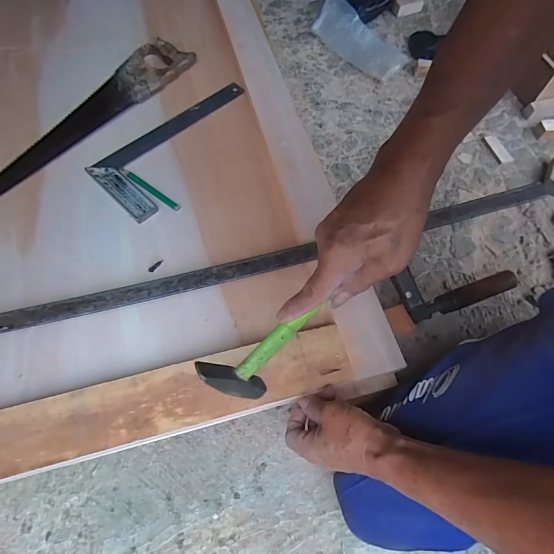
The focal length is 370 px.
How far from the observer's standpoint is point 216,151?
68.0cm

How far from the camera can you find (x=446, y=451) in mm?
311

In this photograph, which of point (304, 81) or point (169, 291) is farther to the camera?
point (304, 81)

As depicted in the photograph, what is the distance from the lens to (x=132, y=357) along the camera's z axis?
1.692 feet

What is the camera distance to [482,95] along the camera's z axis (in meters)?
0.274

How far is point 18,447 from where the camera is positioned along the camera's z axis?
1.389ft

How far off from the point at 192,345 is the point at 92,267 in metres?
0.205

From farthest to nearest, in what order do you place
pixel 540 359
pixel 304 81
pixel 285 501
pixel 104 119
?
pixel 304 81 > pixel 104 119 > pixel 285 501 > pixel 540 359

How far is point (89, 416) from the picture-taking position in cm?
44.2

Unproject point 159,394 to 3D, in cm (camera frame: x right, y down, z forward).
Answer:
(-14.4, 14.5, 45.6)

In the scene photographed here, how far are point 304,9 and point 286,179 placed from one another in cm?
69.6

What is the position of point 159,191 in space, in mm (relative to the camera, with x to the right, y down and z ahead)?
(-200, -146, 635)

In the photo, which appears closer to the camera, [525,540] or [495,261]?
[525,540]

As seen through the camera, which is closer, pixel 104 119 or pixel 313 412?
pixel 313 412

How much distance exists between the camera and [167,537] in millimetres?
469

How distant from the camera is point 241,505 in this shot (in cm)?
48.5

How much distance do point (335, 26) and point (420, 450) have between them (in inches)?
39.41

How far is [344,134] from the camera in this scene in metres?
0.813

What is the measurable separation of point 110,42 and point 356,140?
1.934 feet

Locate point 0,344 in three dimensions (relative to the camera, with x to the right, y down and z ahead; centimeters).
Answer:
(-37.2, 9.0, 50.0)

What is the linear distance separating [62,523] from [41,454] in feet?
0.406

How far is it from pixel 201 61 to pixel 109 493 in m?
0.814

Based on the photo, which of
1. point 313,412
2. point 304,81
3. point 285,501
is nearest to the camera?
point 313,412
